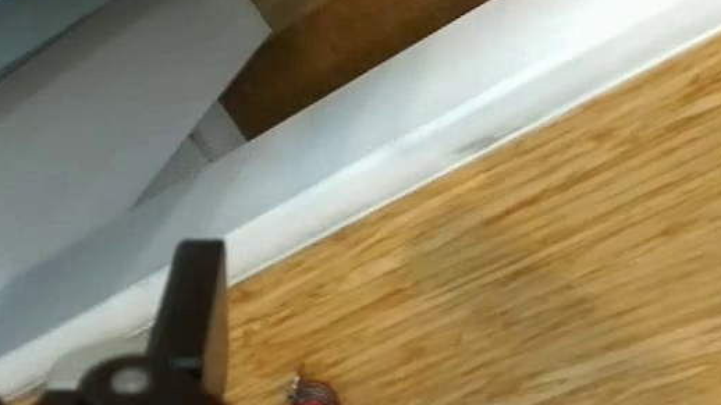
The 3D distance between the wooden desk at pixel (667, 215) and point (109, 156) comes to 20.4 inches.
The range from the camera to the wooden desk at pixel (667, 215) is 14.9 inches.
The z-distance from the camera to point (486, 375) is 16.9 inches.
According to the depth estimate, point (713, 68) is 13.7 inches from the camera.
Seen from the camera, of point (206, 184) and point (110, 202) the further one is point (110, 202).
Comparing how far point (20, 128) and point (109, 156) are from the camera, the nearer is point (20, 128).
